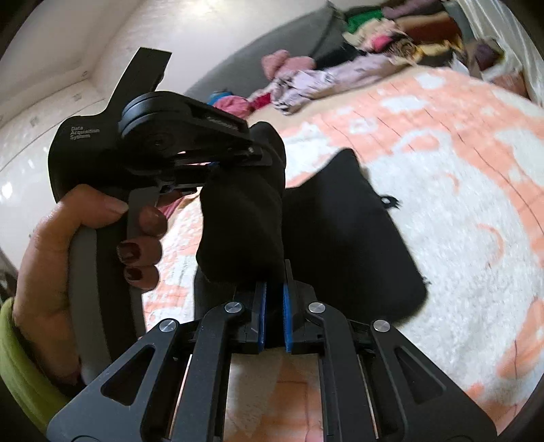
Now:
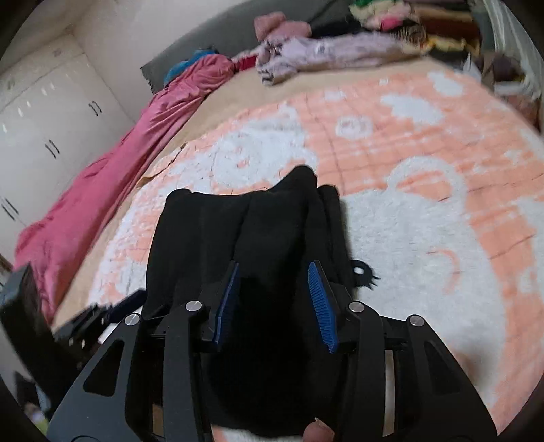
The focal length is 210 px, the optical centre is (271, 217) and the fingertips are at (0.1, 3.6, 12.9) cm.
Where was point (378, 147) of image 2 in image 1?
[382, 133]
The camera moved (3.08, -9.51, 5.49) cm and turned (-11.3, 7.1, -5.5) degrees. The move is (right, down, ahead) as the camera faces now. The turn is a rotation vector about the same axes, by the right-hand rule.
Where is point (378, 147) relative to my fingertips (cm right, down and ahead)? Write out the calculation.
In image 1: (382, 133)
Lens distortion: too large to triangulate
Depth ~ 23.8 cm
Right of the camera ~ 13.9 cm
Down from the camera ~ -9.0 cm
Offset = (right, down, depth) - fingertips = (13.9, -9.0, 23.8) - (0.1, 3.6, 12.9) = (13.8, -12.6, 10.9) cm
Is that point where the fingertips would close? no
